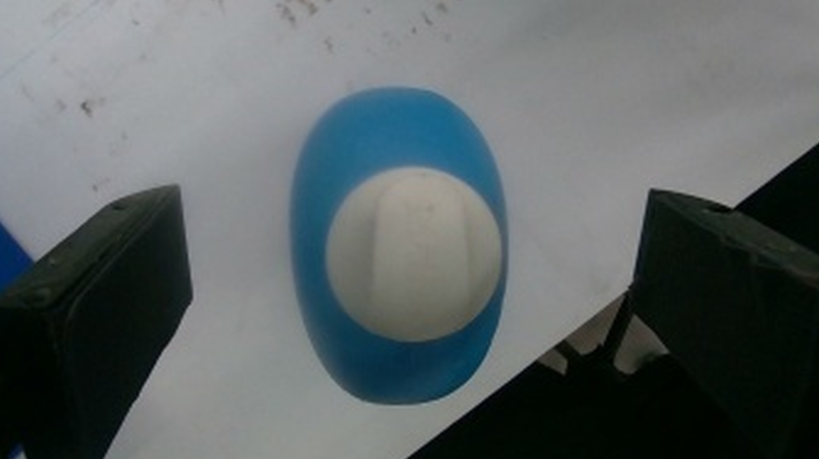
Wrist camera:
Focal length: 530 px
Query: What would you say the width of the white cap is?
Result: 31 millimetres
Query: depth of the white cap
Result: 90 millimetres
